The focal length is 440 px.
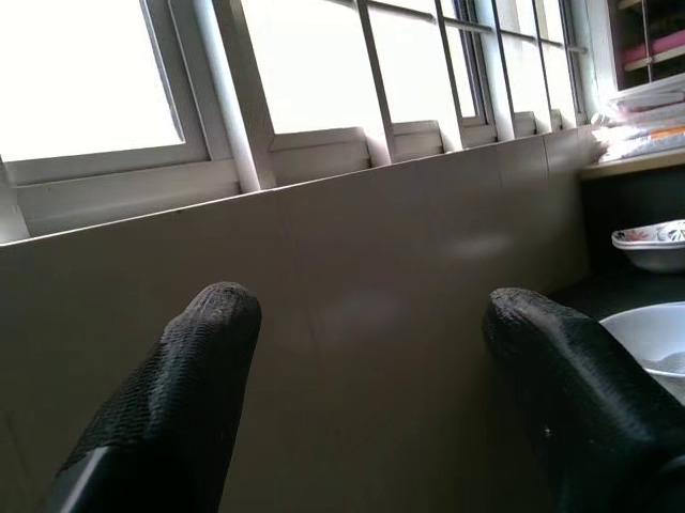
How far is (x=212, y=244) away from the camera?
11.63 inches

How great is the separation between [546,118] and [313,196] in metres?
0.783

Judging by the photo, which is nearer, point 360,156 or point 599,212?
point 360,156

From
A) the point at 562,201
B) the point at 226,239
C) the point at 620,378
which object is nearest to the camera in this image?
the point at 620,378

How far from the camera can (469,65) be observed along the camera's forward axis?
79.9 centimetres

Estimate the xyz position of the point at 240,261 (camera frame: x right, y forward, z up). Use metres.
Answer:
(-0.073, 0.310, -0.002)

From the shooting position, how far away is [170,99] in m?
0.381

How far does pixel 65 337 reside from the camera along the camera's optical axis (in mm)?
233

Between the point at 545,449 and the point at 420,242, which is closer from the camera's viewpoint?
the point at 545,449

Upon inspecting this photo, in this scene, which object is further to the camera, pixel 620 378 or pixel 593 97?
pixel 593 97

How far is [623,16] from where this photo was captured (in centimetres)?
118.8

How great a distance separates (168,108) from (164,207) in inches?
3.72

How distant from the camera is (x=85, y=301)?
240 mm

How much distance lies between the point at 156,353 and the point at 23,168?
0.305m

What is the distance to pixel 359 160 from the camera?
0.537 meters

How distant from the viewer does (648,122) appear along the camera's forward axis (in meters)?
0.856

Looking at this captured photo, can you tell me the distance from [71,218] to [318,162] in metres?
0.256

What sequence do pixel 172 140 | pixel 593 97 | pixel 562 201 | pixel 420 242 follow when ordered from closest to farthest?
pixel 172 140, pixel 420 242, pixel 562 201, pixel 593 97

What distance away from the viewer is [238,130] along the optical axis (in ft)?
1.287

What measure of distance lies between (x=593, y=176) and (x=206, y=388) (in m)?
0.958

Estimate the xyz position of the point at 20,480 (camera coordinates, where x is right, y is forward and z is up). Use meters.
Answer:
(-0.161, 0.219, -0.111)

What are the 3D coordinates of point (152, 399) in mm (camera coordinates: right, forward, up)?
(-27, 61, -20)

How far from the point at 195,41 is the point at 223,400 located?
0.399 metres
